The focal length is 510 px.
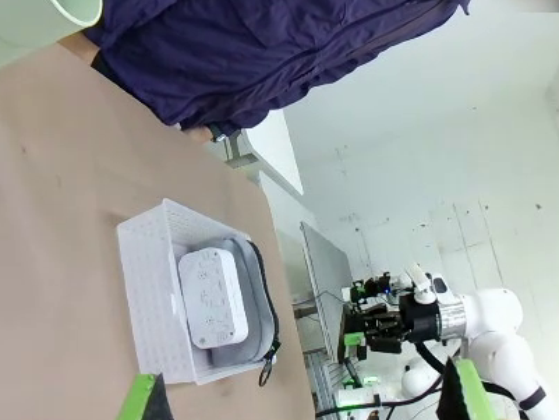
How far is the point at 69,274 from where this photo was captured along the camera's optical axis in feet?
1.552

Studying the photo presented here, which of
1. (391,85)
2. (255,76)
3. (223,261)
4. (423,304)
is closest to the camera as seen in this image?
(223,261)

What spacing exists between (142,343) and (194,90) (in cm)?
40.7

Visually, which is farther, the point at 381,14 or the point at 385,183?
the point at 385,183

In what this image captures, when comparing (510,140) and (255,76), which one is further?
(510,140)

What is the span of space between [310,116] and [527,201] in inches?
65.91

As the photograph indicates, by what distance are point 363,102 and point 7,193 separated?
9.880ft

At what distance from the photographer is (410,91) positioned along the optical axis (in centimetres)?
316.8

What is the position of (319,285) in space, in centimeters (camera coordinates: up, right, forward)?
(-29.0, 15.7, 193.1)

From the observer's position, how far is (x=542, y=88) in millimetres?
3300

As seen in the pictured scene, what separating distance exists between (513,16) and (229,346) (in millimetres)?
2609

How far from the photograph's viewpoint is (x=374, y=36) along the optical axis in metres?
0.773

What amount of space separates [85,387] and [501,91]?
11.442 feet

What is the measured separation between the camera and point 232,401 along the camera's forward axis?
0.749 meters

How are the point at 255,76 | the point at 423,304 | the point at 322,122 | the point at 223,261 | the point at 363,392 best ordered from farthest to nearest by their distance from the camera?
the point at 322,122 > the point at 363,392 > the point at 423,304 > the point at 255,76 > the point at 223,261

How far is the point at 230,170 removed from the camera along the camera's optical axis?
1073 millimetres

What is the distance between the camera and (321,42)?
28.30 inches

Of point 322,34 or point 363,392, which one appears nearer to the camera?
point 322,34

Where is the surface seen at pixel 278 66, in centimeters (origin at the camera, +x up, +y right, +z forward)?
(22.0, -0.1, 75.3)

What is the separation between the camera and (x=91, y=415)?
0.437 m

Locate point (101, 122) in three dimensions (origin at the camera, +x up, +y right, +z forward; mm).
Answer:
(113, -227, 611)

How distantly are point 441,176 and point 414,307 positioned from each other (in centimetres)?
286.5

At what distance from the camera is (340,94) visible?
311.3 centimetres
